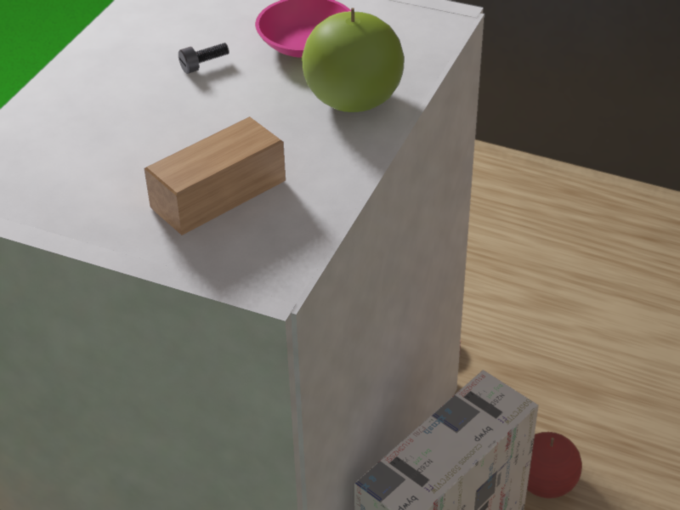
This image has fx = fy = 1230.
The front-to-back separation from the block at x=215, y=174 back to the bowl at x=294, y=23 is 19 cm.
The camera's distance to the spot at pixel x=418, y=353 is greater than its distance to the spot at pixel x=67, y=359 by 22 cm.
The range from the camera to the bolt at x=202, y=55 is 93 cm.
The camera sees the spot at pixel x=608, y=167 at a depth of 154 cm.
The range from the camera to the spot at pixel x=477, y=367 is 131 cm.
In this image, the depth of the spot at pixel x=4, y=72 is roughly 290 cm.
